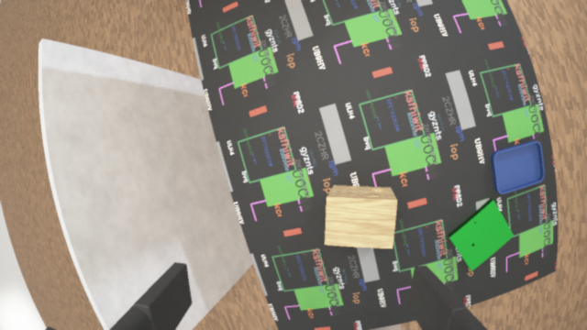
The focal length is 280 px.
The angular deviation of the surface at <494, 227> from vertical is 90°.
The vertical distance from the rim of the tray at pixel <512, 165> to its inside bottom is 1.0 cm.
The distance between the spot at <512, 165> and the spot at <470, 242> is 15.1 cm.
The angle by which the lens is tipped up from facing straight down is 16°.
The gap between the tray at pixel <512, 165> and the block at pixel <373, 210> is 18.4 cm.
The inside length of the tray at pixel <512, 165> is 10.3 cm.
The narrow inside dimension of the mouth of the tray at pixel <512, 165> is 6.7 cm.
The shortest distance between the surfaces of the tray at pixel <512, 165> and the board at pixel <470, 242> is 1.6 cm.
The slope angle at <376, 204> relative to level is 0°.
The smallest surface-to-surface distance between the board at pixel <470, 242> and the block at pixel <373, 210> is 10.9 cm.
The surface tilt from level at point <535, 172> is 2°.
